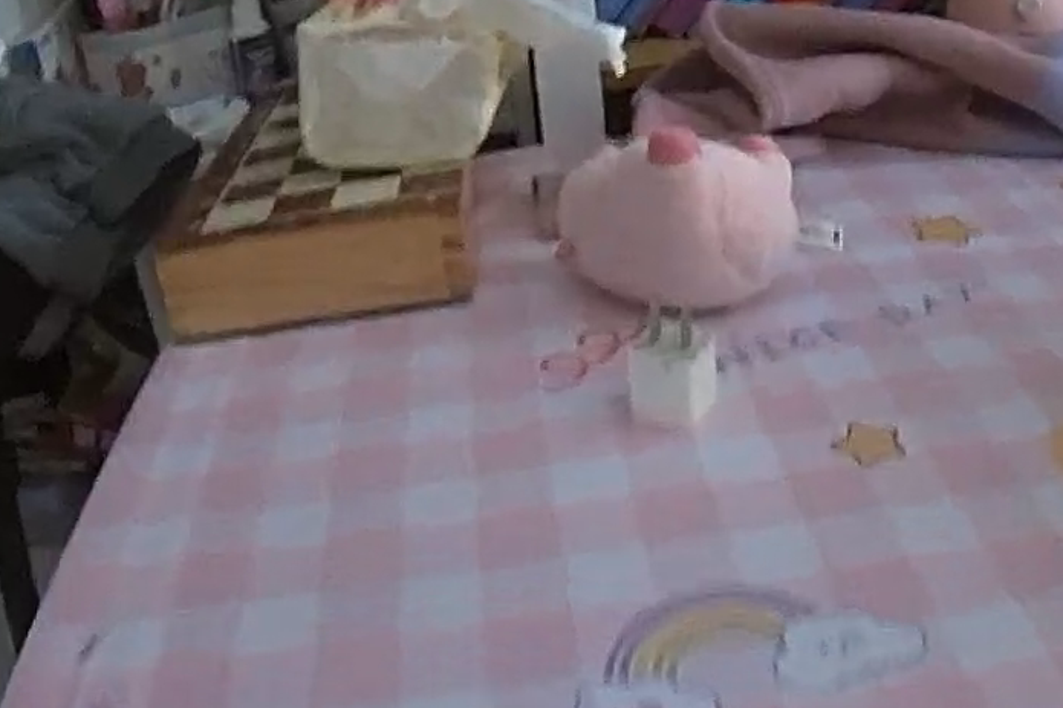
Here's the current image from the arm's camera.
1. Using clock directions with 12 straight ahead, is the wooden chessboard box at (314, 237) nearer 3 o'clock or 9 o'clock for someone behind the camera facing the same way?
9 o'clock.
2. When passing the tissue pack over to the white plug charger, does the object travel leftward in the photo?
No.
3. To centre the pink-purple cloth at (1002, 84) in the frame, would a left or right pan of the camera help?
Right.
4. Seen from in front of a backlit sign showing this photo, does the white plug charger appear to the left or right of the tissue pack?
Right.
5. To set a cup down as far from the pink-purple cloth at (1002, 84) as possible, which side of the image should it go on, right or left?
Left.
